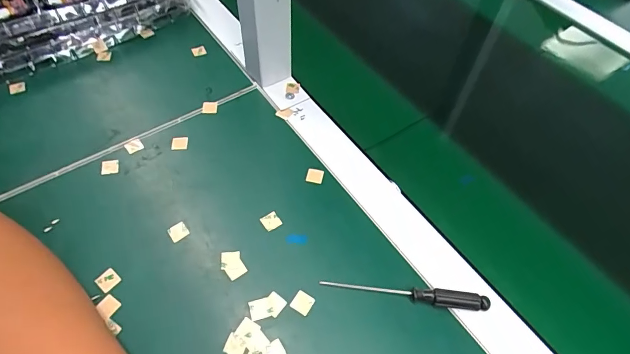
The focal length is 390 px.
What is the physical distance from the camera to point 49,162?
15.86 inches

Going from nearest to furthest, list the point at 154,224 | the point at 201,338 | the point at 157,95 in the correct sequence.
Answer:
the point at 201,338 → the point at 154,224 → the point at 157,95

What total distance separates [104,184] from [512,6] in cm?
67.4

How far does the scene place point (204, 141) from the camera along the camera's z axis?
406 mm

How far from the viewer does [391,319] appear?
0.30 m

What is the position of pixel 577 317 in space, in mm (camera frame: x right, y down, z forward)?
(227, 122, 333)

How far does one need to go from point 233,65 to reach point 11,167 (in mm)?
260

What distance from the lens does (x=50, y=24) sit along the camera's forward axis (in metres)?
0.43

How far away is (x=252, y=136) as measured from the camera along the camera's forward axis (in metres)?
0.41

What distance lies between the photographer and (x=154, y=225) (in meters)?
0.35

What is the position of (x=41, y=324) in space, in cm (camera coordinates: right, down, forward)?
(-17.1, 9.2, 24.0)

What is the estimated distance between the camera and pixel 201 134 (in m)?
0.41

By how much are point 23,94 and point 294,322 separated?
0.40 meters

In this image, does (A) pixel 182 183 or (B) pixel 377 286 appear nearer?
(B) pixel 377 286

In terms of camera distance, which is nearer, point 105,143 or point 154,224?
point 154,224

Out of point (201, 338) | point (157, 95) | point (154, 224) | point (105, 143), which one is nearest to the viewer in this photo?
point (201, 338)

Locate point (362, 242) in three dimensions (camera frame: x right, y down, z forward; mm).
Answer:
(42, 58, 340)

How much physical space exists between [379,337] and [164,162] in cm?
26.1

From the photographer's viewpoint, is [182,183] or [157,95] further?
[157,95]

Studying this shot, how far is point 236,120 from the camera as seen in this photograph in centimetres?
42.2

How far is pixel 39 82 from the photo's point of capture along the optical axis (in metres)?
0.45

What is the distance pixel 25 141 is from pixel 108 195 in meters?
0.13

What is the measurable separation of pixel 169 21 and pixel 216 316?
394 mm
